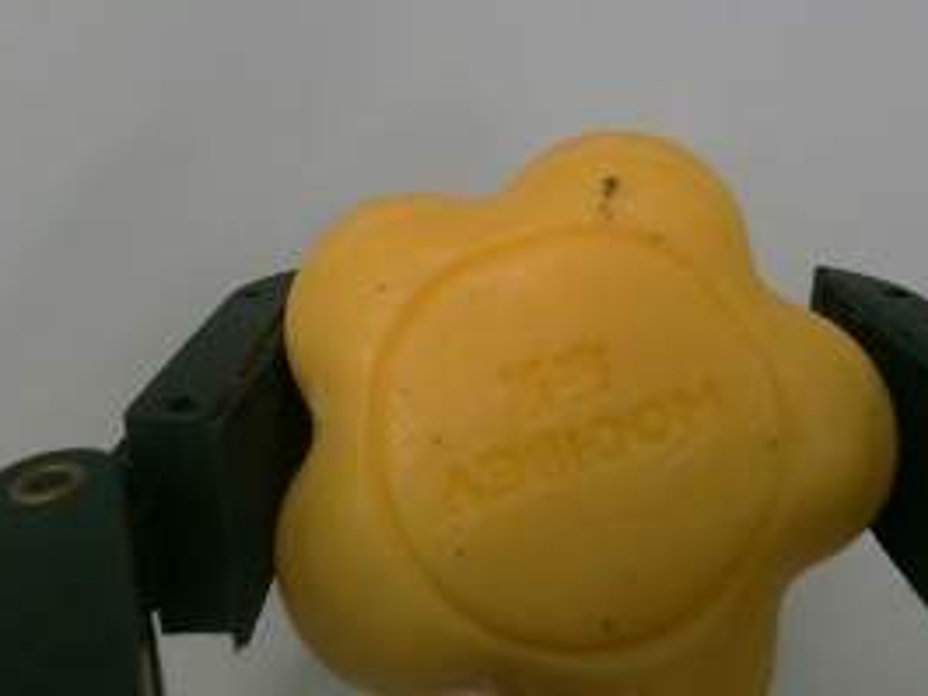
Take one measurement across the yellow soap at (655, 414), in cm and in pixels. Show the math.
Actual span ≈ 5.7 cm
Endpoints: (313, 414), (891, 414)
Span in pixels = 891 - 313 = 578 px
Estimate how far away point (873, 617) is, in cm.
12.9
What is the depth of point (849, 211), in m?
0.15
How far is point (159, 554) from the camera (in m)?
0.07
